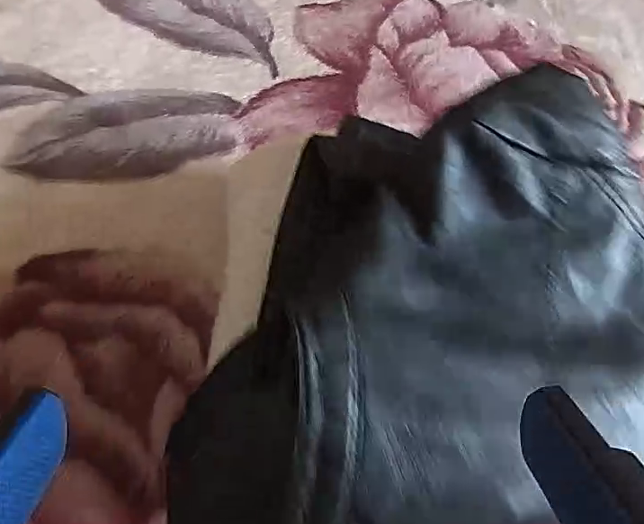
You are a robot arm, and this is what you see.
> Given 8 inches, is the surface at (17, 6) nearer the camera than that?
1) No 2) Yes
1
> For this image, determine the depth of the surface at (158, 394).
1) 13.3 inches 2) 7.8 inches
1
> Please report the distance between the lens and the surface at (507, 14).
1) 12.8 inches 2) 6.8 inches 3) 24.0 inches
3
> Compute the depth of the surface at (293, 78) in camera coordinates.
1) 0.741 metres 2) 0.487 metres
2
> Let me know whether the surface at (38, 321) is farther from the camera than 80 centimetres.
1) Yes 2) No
2
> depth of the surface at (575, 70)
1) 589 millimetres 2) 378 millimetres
1
